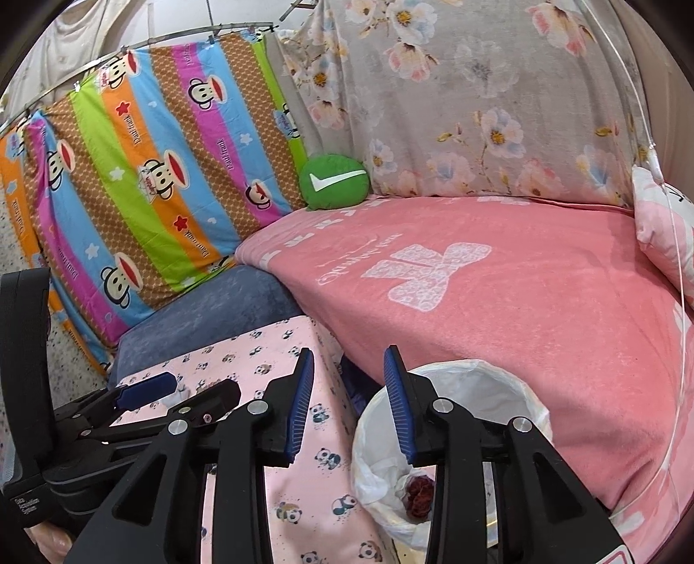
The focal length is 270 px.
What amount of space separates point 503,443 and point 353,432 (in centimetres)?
36.8

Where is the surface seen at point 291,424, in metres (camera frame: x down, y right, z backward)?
(0.042, -0.018, -0.077)

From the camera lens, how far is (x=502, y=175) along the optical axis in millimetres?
734

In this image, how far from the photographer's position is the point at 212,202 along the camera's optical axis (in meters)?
0.986

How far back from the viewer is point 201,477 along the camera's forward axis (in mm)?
61

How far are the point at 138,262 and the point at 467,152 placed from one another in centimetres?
130.3

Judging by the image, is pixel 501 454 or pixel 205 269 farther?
pixel 205 269

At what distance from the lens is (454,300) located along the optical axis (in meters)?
0.436

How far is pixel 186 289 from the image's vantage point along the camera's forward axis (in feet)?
3.352

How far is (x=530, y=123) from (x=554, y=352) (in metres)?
0.682

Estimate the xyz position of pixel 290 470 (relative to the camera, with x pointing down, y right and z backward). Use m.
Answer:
(0.231, -0.076, -0.289)

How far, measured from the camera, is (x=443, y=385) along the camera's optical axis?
367mm

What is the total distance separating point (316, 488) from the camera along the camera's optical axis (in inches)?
10.22

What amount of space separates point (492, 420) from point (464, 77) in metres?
0.920

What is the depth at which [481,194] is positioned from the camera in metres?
0.854

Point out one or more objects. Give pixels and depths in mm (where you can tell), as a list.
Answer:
- bin (490, 382): 320 mm
- dark red scrap (420, 495)

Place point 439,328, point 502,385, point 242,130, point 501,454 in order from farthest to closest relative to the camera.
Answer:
1. point 242,130
2. point 439,328
3. point 502,385
4. point 501,454
